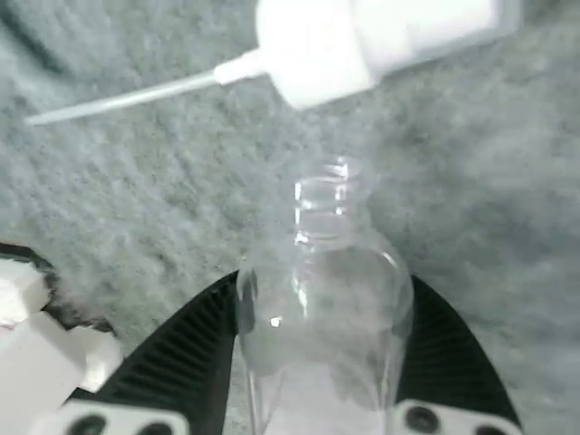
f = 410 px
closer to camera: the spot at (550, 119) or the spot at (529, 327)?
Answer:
the spot at (550, 119)
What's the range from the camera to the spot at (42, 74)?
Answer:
around 12.9 centimetres
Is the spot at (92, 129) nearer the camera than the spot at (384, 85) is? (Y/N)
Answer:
N
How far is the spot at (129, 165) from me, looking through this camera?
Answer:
around 13.9 centimetres
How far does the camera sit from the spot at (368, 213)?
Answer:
around 11.0 centimetres
